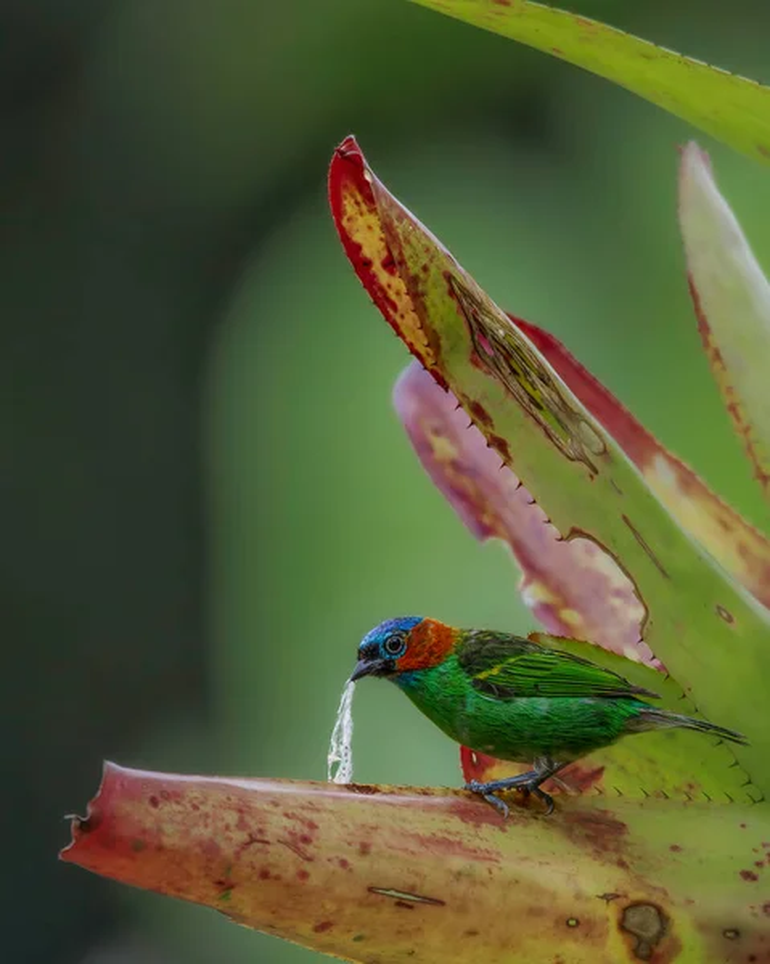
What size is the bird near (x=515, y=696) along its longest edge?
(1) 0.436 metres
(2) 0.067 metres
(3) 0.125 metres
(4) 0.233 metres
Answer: 3
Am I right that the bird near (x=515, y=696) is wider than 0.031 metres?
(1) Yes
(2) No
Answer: 1
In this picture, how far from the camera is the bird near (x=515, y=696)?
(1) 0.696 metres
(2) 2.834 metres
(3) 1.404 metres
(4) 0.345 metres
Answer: 1
